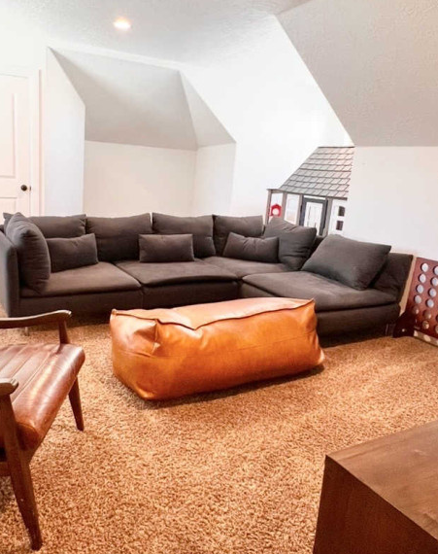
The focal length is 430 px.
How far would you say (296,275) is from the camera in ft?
12.2

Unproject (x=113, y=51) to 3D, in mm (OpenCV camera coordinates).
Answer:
(-1197, -2503, 4521)

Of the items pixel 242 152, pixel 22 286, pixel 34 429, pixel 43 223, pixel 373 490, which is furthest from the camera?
pixel 242 152

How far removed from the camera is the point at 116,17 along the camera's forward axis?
3.52 m

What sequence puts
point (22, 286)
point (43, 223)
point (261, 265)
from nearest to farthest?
point (22, 286) < point (43, 223) < point (261, 265)

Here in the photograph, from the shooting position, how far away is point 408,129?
11.6 feet

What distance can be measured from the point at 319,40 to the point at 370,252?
1.67m

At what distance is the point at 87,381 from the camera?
7.96 feet

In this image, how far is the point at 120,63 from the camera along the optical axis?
4611mm

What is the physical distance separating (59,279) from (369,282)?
2.39 m

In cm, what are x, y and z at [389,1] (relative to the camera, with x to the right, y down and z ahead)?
(102, -169, 265)

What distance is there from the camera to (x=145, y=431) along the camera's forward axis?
2.03 meters

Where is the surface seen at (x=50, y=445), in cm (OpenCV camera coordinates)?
(-76, 75, 185)

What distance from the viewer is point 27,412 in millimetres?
1339

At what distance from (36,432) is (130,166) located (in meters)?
5.02

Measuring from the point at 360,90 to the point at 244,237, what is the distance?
1.63m

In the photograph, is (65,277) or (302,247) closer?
(65,277)

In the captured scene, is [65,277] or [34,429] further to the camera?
[65,277]

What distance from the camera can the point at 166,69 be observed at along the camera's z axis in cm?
482

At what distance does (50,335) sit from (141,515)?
71.1 inches

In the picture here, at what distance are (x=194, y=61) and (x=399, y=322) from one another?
3.48 meters

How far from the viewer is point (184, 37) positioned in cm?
394
